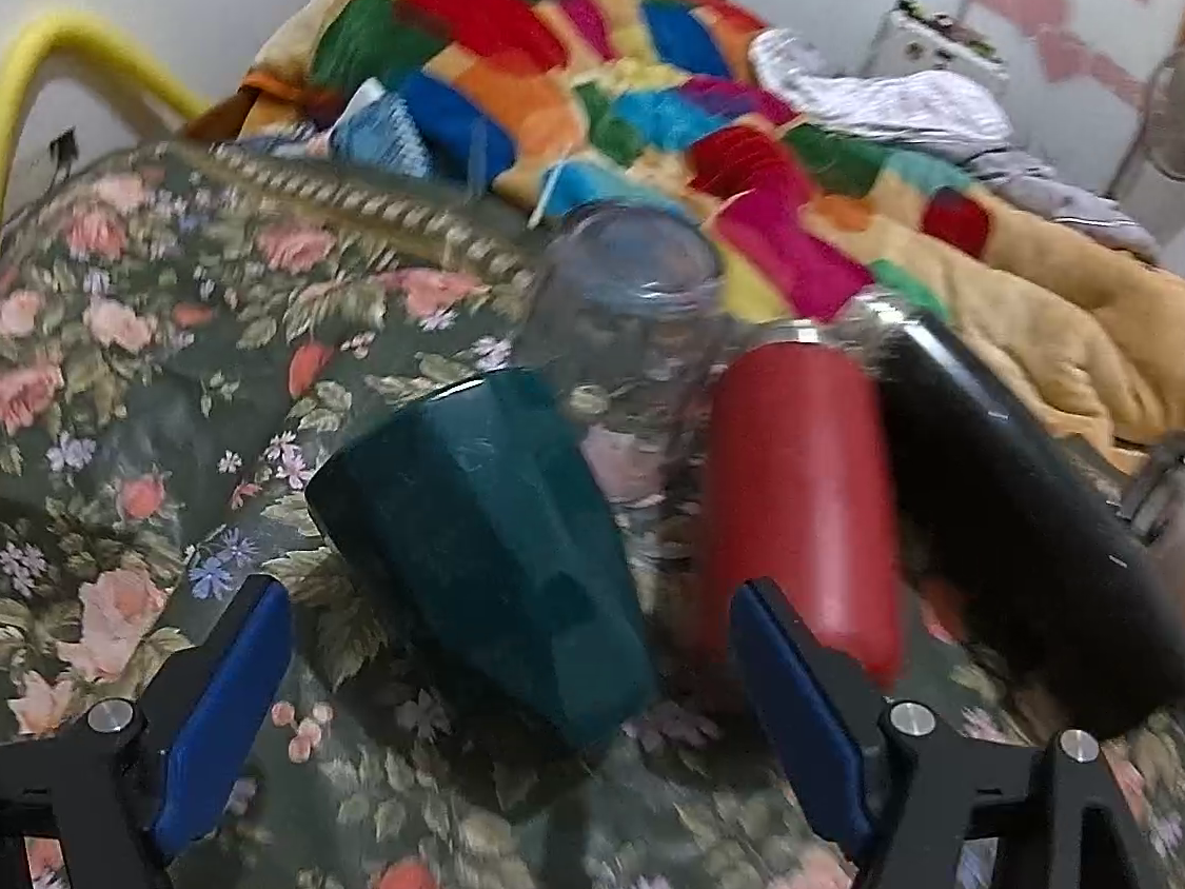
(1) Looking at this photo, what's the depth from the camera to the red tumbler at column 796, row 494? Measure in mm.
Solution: 162 millimeters
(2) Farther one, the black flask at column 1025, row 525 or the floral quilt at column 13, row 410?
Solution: the floral quilt
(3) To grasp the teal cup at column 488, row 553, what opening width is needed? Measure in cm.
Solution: 6.0 centimeters
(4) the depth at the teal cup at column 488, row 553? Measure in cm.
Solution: 13.7 centimeters
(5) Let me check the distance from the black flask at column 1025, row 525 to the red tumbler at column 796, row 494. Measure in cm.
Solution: 10.6 centimeters
